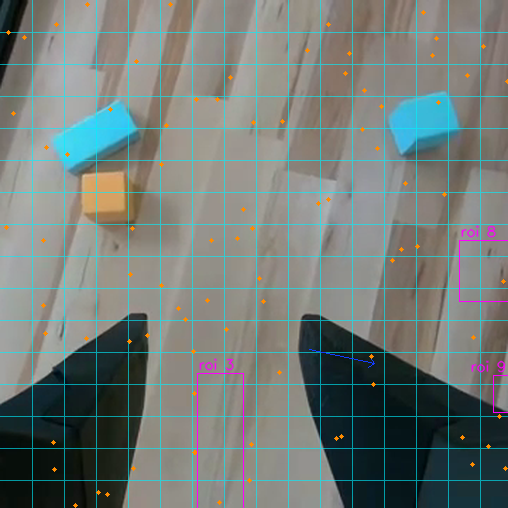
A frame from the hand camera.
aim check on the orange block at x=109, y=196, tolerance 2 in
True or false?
false
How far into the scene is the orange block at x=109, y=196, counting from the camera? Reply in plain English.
Roughly 12.5 in.
